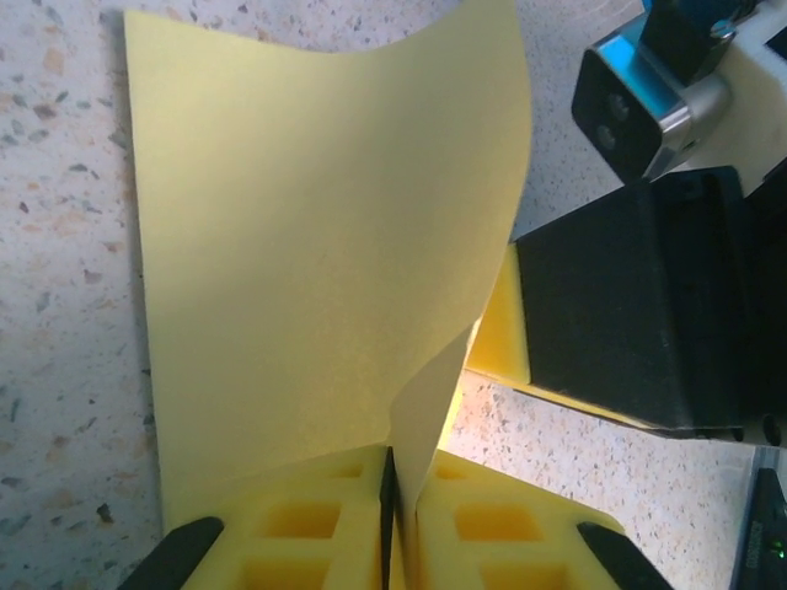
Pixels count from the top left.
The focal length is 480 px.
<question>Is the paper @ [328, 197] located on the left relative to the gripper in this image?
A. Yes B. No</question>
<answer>A. Yes</answer>
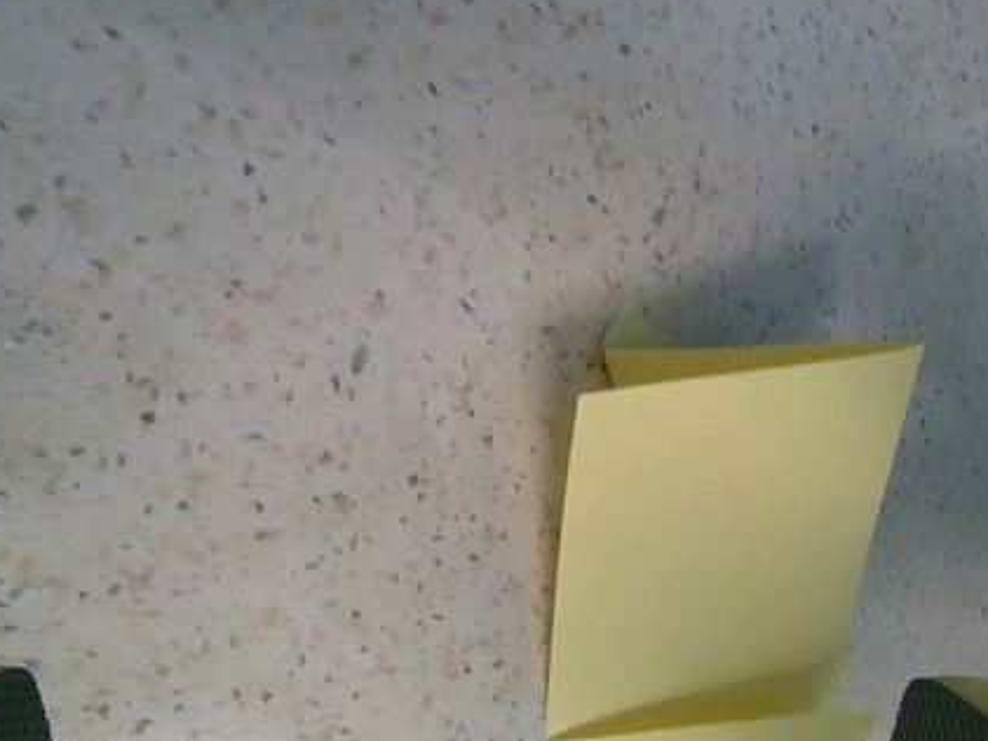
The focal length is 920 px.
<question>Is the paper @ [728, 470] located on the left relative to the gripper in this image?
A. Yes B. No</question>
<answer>B. No</answer>
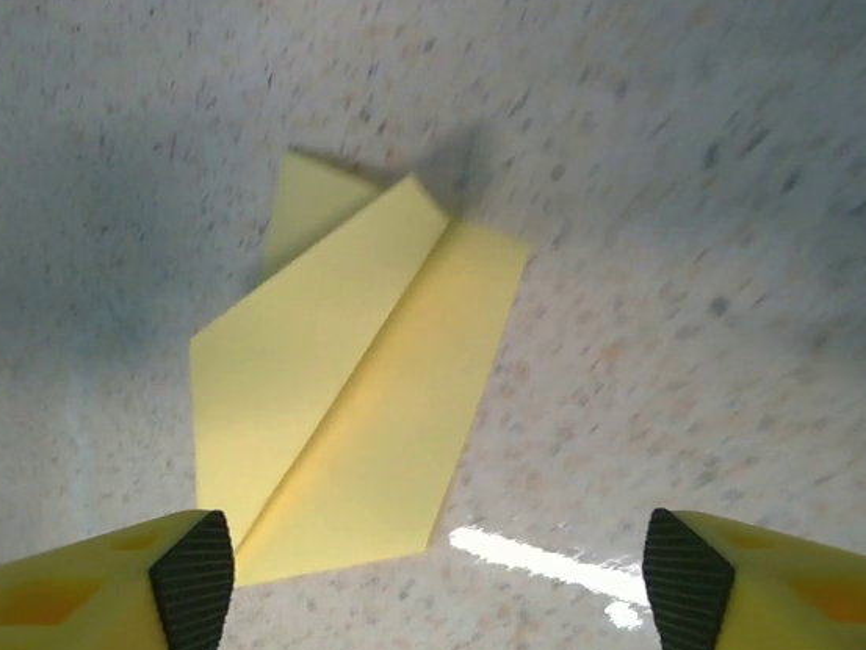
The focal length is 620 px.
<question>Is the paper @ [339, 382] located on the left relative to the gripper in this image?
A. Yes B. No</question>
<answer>A. Yes</answer>
